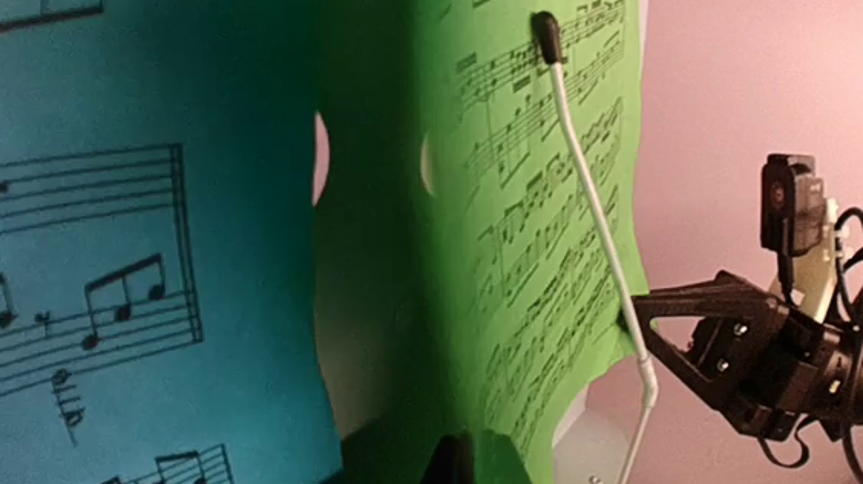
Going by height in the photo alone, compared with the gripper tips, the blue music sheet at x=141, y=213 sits higher.
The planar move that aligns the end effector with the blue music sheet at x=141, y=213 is 3.5 centimetres left and 6.5 centimetres up.
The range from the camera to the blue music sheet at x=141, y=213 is 4.7 centimetres.
